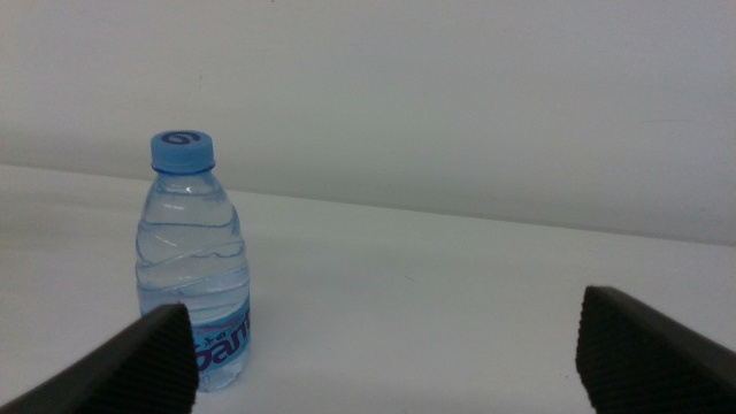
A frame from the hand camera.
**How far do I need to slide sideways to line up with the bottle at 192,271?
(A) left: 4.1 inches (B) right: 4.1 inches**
(A)

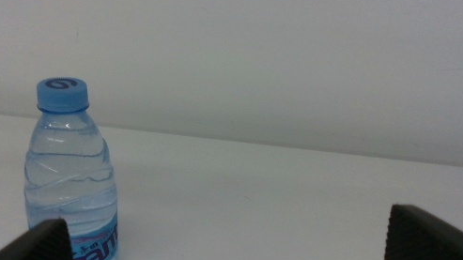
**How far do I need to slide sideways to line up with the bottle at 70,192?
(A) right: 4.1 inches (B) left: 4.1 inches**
(B)

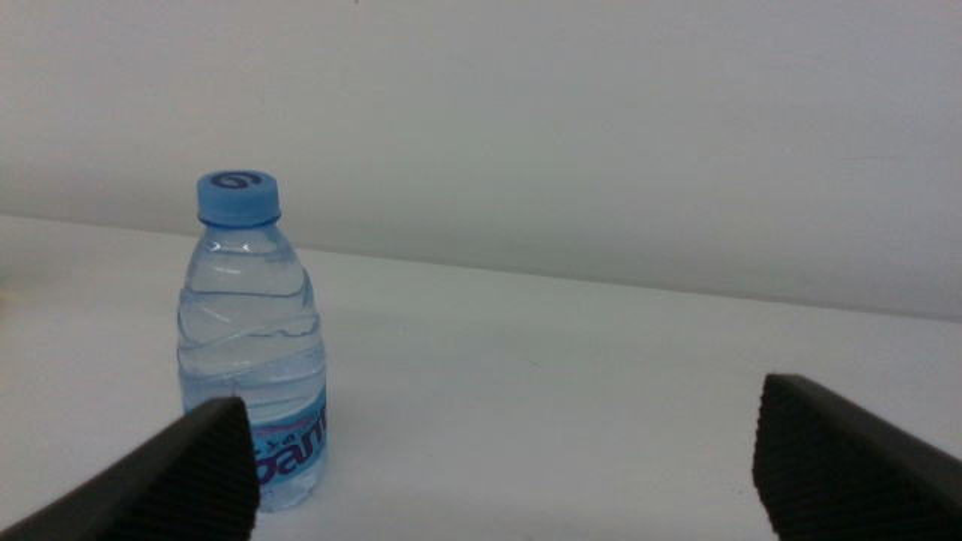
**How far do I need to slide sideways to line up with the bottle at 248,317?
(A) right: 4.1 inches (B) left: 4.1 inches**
(B)

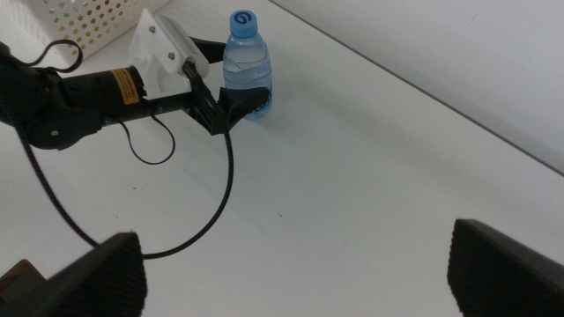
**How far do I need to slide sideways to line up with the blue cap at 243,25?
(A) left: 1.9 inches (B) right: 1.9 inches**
(A)

